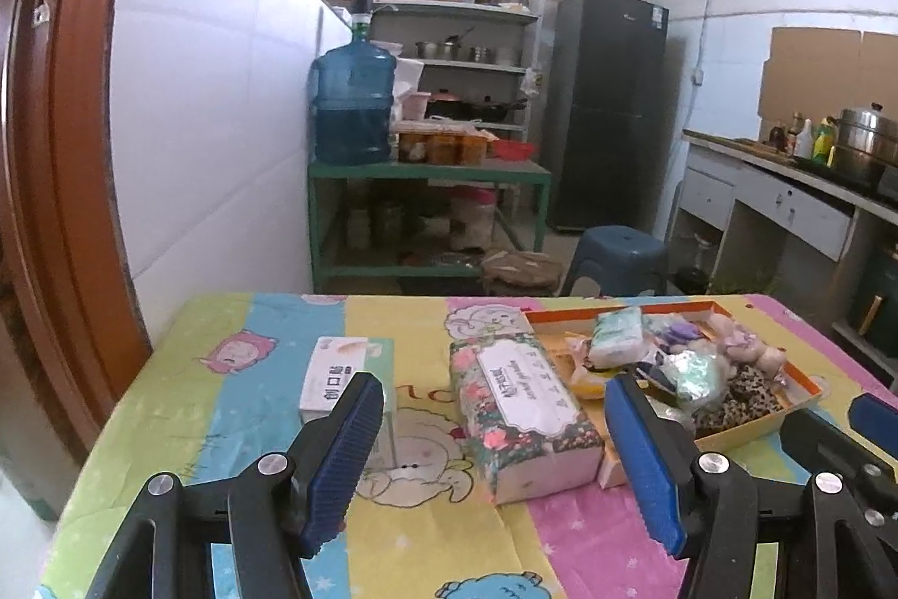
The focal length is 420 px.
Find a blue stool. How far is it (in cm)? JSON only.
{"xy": [623, 260], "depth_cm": 123.4}
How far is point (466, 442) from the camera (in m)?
0.326
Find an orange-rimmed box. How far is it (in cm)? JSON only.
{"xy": [799, 391], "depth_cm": 38.5}
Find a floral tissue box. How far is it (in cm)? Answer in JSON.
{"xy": [536, 443], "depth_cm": 26.2}
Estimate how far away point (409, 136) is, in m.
1.310
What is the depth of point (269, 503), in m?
0.062
